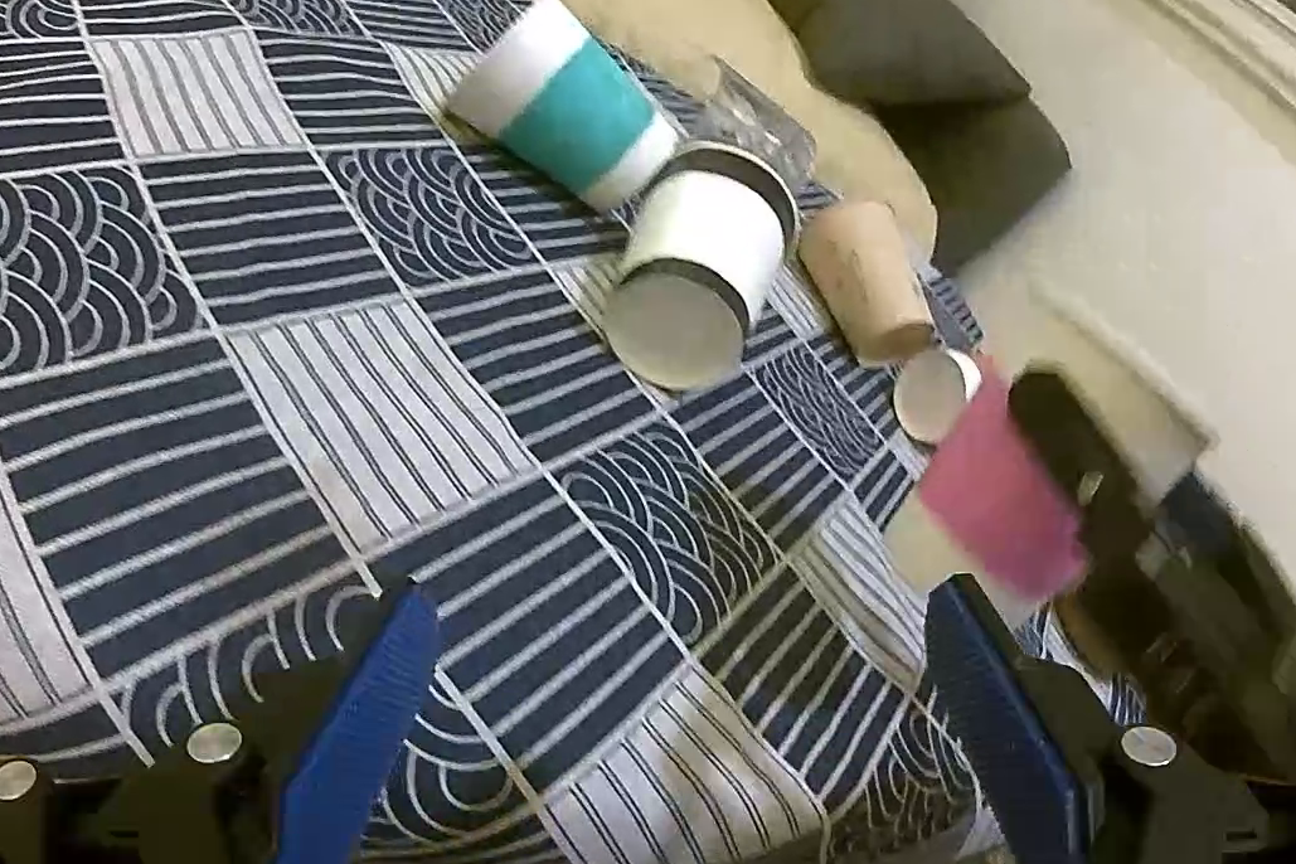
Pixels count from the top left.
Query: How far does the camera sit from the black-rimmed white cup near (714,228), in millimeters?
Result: Roughly 301 mm
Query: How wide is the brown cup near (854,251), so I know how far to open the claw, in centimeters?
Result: Roughly 5.7 cm
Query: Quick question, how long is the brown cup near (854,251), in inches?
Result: Roughly 4.0 in
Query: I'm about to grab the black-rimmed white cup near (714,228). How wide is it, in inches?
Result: Roughly 2.2 in
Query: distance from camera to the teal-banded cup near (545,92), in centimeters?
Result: Roughly 30.8 cm
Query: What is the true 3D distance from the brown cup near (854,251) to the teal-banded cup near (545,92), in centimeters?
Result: Roughly 21.7 cm
